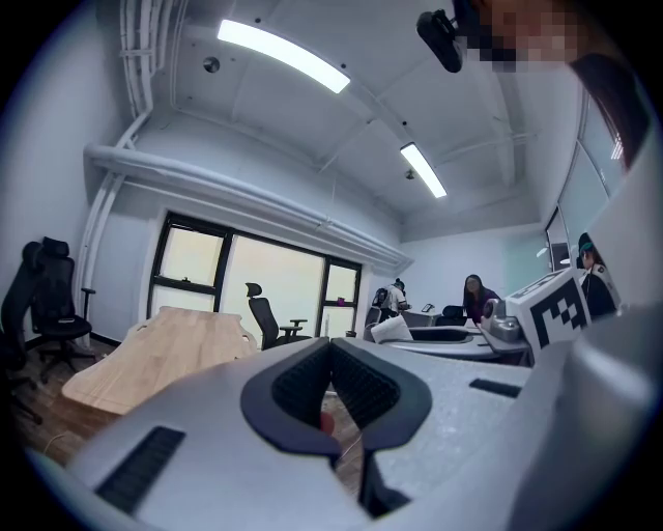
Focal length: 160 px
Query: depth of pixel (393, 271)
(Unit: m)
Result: 3.70 m
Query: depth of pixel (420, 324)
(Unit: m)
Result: 2.85 m
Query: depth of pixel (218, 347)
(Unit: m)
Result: 0.66 m
